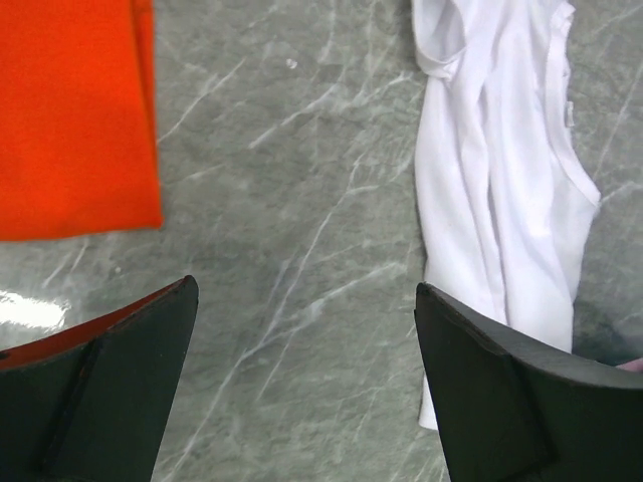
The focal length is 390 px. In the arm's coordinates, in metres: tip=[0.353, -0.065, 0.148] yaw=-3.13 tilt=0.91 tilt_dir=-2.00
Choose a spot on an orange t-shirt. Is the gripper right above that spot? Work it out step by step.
Orange t-shirt: pixel (78, 175)
Going straight down, the gripper lands at: (217, 253)
Error right in the picture ~ -0.077 m
Error up in the picture ~ 0.047 m
Picture right, in the arm's axes = (cos(yaw), sin(yaw)) = (cos(-3.13), sin(-3.13)) = (-1.000, -0.012)
Picture up, in the arm's axes = (-sin(yaw), cos(yaw)) = (0.012, -1.000)
Move = error right * picture right + error up * picture up = -0.077 * (-1.000, -0.012) + 0.047 * (0.012, -1.000) = (0.078, -0.046) m
Target = tip + move = (0.353, -0.065) + (0.078, -0.046) = (0.431, -0.111) m
Length of the move = sqrt(0.078**2 + (-0.046)**2) = 0.091 m
Lined up (within 0.02 m)? 0.091 >= 0.02, so no
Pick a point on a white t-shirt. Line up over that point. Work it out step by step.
White t-shirt: pixel (507, 198)
Going straight down, the gripper lands at: (217, 253)
Error right in the picture ~ 0.253 m
Error up in the picture ~ 0.042 m
Picture right, in the arm's axes = (cos(yaw), sin(yaw)) = (cos(-3.13), sin(-3.13)) = (-1.000, -0.012)
Picture up, in the arm's axes = (-sin(yaw), cos(yaw)) = (0.012, -1.000)
Move = error right * picture right + error up * picture up = 0.253 * (-1.000, -0.012) + 0.042 * (0.012, -1.000) = (-0.252, -0.045) m
Target = tip + move = (0.353, -0.065) + (-0.252, -0.045) = (0.101, -0.110) m
Length of the move = sqrt((-0.252)**2 + (-0.045)**2) = 0.256 m
Already lined up (within 0.02 m)? 0.256 >= 0.02, so no
